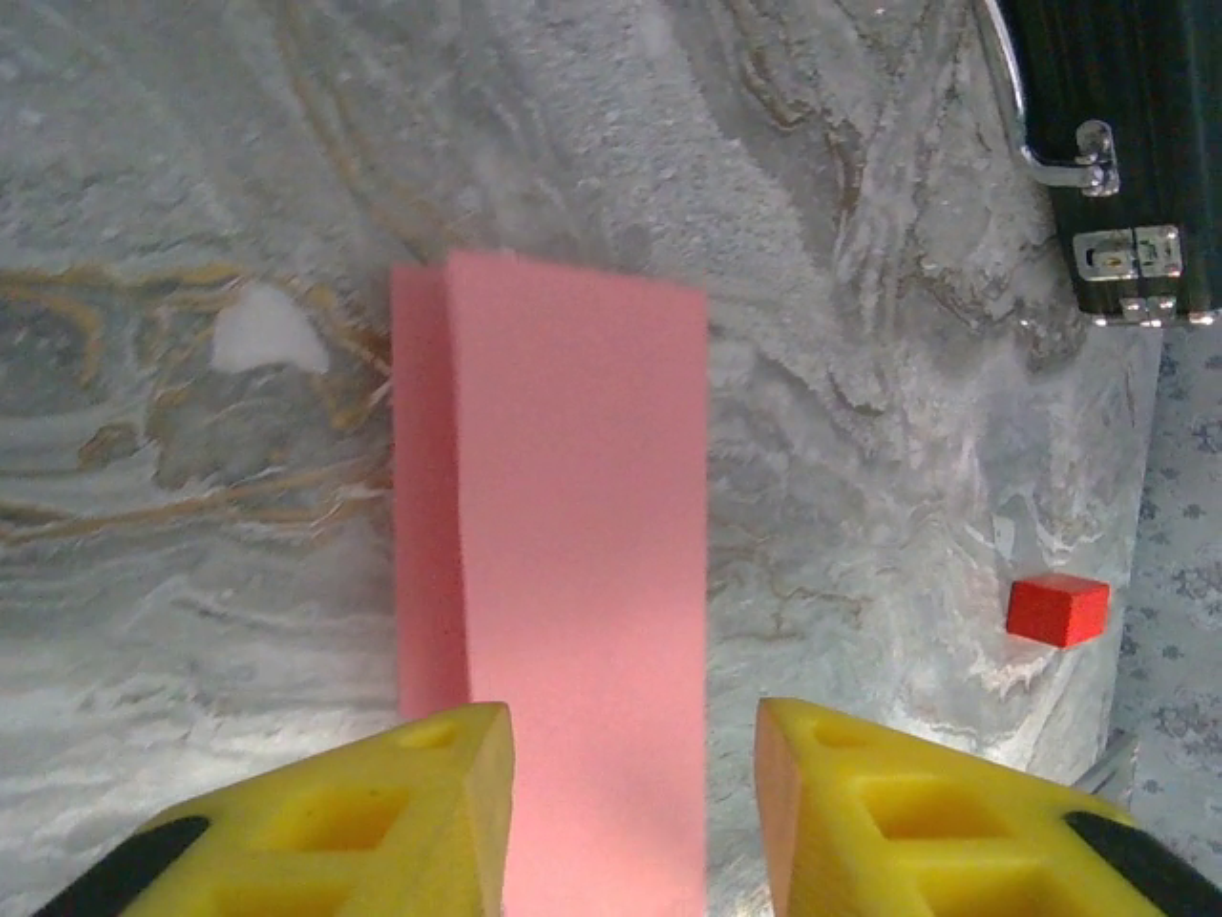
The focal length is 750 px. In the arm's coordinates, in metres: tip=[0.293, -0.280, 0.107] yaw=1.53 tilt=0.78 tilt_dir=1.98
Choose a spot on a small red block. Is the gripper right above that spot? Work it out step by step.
Small red block: pixel (1058, 610)
Spot straight below the gripper: (347, 578)
Gap right in the image ≈ 0.356 m
Gap up in the image ≈ -0.083 m
Image right, in the arm's axes = (cos(yaw), sin(yaw)) = (cos(1.53), sin(1.53)) = (0.041, 0.999)
Image up, in the arm's axes = (-sin(yaw), cos(yaw)) = (-0.999, 0.041)
Move = gap right × image right + gap up × image up = 0.356 × (0.041, 0.999) + (-0.083) × (-0.999, 0.041) = (0.098, 0.352) m
Target = tip + move = (0.293, -0.280) + (0.098, 0.352) = (0.391, 0.072) m
Distance to move = √(0.098² + 0.352²) = 0.365 m
Lined up (within 0.02 m)? 0.365 ≥ 0.02, so no
